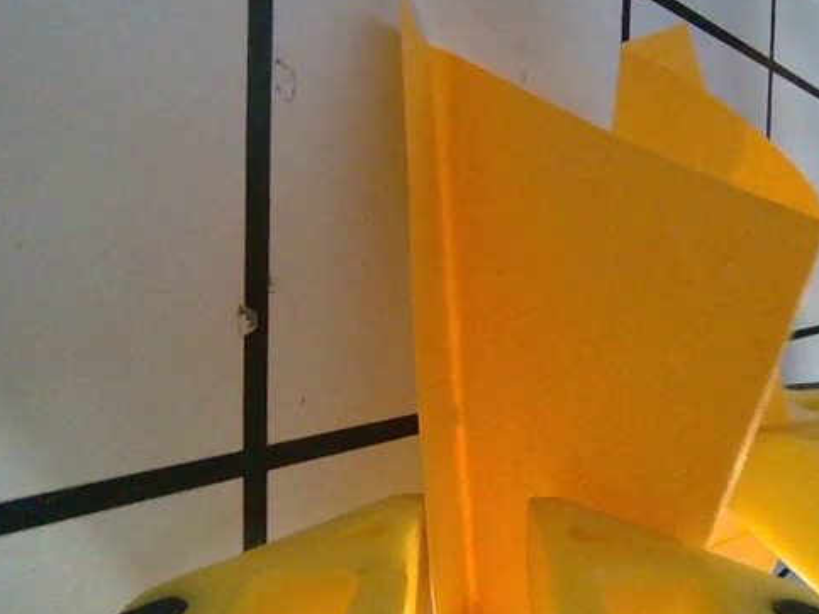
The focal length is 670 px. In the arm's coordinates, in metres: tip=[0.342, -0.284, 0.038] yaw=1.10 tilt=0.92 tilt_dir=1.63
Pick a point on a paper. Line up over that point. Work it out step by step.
Paper: pixel (606, 348)
Spot straight below the gripper: (352, 483)
Offset right in the picture ~ 0.007 m
Offset up in the picture ~ 0.026 m
Picture right, in the arm's axes = (cos(yaw), sin(yaw)) = (cos(1.10), sin(1.10)) = (0.454, 0.891)
Picture up, in the arm's axes = (-sin(yaw), cos(yaw)) = (-0.891, 0.454)
Move = offset right * picture right + offset up * picture up = 0.007 * (0.454, 0.891) + 0.026 * (-0.891, 0.454) = (-0.020, 0.018) m
New position = tip + move = (0.342, -0.284) + (-0.020, 0.018) = (0.322, -0.266) m
Length of the move = sqrt((-0.020)**2 + 0.018**2) = 0.027 m
Lined up before moving (within 0.02 m)? 0.027 >= 0.02, so no
